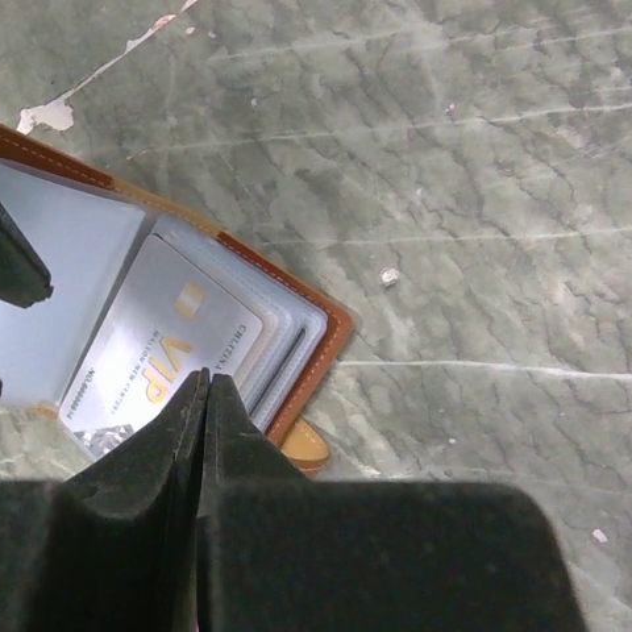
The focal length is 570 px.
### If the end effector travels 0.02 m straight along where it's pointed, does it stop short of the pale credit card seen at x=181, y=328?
yes

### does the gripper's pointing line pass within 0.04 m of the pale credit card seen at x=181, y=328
yes

